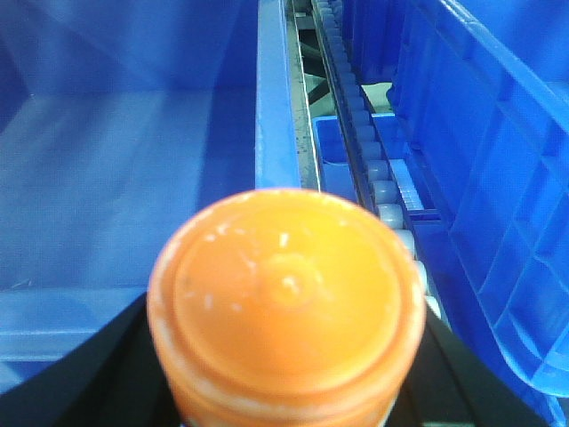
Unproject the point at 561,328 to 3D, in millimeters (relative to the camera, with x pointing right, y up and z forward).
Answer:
(154, -73, 238)

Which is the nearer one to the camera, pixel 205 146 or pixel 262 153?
pixel 262 153

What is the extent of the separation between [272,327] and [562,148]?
21.2 centimetres

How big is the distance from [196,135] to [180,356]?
0.42 metres

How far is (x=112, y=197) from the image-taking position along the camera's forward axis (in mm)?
413

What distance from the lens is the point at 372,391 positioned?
0.222ft

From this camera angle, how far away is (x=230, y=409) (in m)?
0.07

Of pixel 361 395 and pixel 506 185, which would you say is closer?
pixel 361 395

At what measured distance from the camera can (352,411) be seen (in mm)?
66

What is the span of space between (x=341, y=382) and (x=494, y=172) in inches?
10.55

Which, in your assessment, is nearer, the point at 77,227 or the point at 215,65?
the point at 77,227

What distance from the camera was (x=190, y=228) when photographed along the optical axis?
88 mm

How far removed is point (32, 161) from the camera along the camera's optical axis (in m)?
0.46

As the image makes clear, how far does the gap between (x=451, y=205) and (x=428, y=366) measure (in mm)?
321

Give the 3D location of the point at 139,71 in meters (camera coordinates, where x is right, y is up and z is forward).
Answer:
(-0.161, 0.145, 0.527)

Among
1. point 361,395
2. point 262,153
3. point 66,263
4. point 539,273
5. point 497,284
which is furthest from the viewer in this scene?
point 66,263

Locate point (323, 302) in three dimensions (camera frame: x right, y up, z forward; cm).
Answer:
(0.8, -1.9, 7.5)

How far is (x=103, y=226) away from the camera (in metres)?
0.39

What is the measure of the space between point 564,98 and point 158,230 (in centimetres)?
50.6

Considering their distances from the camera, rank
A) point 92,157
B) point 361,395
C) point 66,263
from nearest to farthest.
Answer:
point 361,395 → point 66,263 → point 92,157

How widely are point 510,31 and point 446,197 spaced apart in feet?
0.97

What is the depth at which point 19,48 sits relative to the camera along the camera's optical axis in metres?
0.51

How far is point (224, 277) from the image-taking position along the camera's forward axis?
0.257 ft
